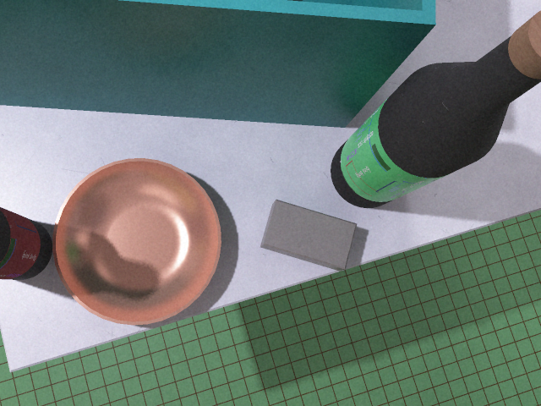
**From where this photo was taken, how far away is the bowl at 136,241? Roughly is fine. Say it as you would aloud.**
twenty inches

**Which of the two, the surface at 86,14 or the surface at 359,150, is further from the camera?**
the surface at 359,150

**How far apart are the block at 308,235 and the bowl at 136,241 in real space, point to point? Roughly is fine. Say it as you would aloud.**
seven inches

